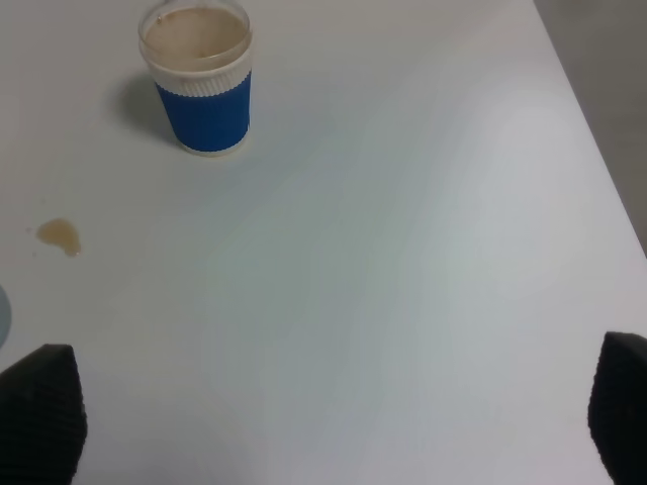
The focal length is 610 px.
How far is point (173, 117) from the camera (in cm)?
44.0
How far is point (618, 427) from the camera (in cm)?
11.3
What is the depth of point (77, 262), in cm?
39.8
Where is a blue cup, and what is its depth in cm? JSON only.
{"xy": [199, 86], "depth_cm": 40.1}
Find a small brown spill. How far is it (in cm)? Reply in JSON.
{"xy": [61, 235], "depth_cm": 41.0}
